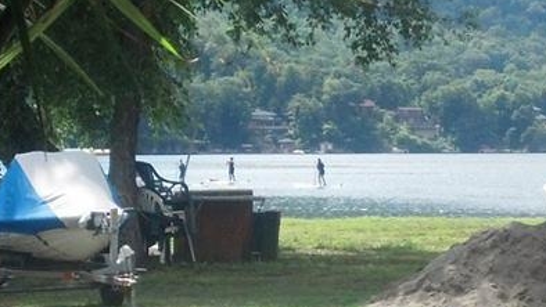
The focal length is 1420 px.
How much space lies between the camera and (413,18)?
34.5ft

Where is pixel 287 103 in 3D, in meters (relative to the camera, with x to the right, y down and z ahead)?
(0.17, -0.60, 16.84)

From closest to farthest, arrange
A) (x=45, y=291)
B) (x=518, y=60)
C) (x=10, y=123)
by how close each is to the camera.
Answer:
1. (x=45, y=291)
2. (x=10, y=123)
3. (x=518, y=60)

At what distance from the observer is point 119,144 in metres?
10.5

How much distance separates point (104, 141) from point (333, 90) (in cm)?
578

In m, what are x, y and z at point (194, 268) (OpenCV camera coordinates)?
(-0.56, 0.83, 10.22)

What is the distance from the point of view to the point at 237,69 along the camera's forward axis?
51.7ft

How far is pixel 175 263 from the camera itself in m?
10.7

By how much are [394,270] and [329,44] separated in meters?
7.02

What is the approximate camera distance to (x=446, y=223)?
49.3 ft

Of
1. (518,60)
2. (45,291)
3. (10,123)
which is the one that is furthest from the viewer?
(518,60)

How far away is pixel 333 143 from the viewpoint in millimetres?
18115

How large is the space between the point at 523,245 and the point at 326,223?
743cm

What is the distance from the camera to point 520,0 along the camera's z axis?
15867 mm

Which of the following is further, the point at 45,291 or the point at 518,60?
the point at 518,60

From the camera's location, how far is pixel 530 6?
1601 centimetres

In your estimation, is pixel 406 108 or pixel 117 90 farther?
pixel 406 108

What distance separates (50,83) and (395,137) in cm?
1054

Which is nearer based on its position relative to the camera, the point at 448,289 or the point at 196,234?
the point at 448,289

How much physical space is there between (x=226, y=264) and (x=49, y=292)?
2.14m

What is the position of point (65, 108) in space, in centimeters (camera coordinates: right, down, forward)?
(-147, -32, 1013)

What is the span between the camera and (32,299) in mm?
8641

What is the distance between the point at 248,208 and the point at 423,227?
13.7 feet
